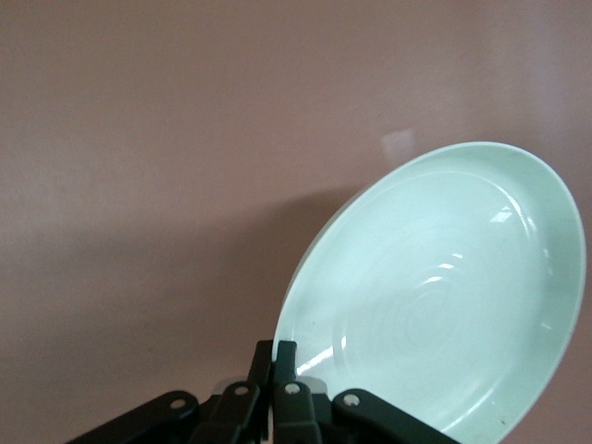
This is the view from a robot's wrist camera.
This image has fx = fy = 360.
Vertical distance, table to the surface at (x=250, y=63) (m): 0.000
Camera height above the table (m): 0.273
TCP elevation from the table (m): 0.118
